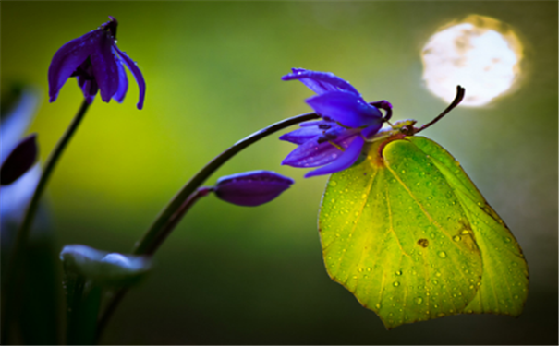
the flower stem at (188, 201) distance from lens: 0.079 metres
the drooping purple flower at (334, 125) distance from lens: 0.070 metres
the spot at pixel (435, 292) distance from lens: 0.077 metres
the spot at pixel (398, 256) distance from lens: 0.079 metres
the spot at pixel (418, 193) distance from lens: 0.078 metres
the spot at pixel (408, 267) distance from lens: 0.078 metres
